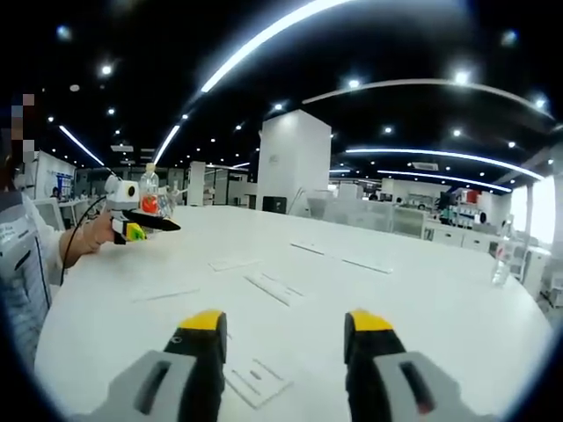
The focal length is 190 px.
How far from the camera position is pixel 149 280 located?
231 mm

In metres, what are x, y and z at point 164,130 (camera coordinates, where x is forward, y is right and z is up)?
(3.669, -3.112, 2.475)

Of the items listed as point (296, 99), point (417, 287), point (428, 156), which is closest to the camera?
point (417, 287)

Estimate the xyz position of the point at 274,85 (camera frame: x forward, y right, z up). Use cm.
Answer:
(236.5, -14.0, 223.6)

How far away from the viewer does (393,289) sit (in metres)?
0.268

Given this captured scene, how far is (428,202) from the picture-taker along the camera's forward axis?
4.735 metres

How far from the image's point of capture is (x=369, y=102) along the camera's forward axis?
8.081 feet

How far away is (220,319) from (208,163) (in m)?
6.153

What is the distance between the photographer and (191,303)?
201 mm

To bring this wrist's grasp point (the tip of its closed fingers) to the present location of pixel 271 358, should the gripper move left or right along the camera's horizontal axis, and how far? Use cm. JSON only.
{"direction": "left", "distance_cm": 2.2}

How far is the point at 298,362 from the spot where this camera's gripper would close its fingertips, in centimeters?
6.7

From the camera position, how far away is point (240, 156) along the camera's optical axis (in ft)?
17.146

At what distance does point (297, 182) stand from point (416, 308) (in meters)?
2.874

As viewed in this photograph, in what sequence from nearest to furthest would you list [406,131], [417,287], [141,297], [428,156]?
[141,297] → [417,287] → [406,131] → [428,156]

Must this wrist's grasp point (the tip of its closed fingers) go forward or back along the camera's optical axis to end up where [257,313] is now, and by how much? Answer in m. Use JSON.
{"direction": "forward", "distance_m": 0.077}

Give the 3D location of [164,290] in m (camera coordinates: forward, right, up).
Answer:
(0.216, -0.173, -0.096)

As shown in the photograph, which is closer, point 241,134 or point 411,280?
point 411,280

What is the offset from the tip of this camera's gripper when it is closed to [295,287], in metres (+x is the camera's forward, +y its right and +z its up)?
(0.151, 0.007, -0.044)

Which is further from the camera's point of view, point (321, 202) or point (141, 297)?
point (321, 202)

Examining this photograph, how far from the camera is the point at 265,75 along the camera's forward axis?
209.5 centimetres

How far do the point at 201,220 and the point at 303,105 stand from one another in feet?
10.040

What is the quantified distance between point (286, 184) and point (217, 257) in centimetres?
275.5

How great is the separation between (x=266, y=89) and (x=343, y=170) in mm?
3350

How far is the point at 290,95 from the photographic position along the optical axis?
8.576 feet

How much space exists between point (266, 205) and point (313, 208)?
2.748 feet

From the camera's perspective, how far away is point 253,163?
5.034 metres

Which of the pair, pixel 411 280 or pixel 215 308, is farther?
pixel 411 280
